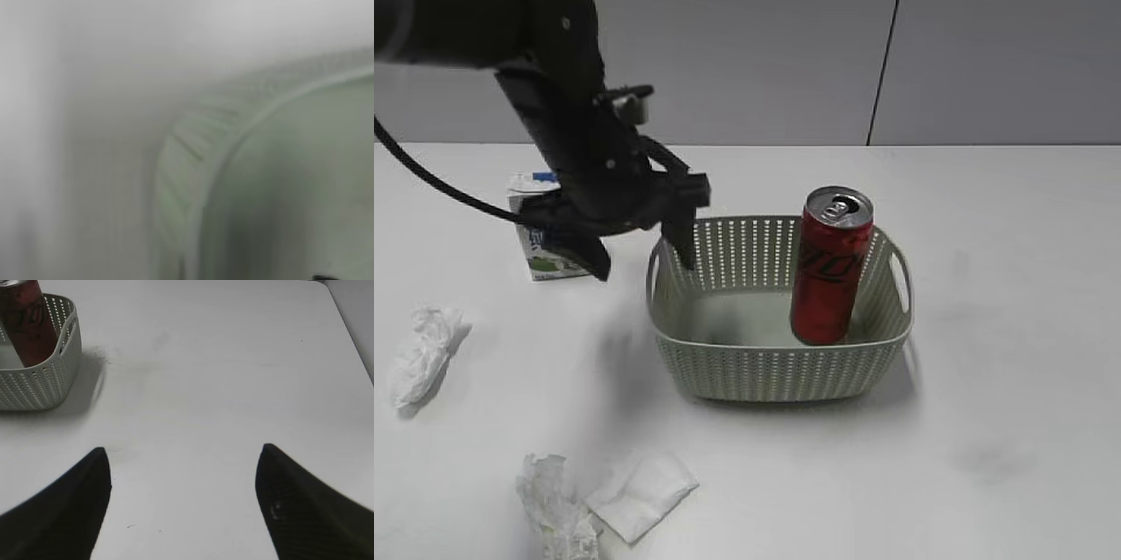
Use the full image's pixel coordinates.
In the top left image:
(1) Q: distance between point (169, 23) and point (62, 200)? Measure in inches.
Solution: About 2.8 inches, straight-line.
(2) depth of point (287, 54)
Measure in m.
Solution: That's 0.196 meters.
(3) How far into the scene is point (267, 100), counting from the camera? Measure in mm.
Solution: Estimated at 192 millimeters.
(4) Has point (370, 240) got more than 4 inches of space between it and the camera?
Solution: Yes
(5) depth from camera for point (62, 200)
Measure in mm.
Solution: Close to 185 millimeters.
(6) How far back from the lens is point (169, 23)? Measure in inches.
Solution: Maybe 7.2 inches.
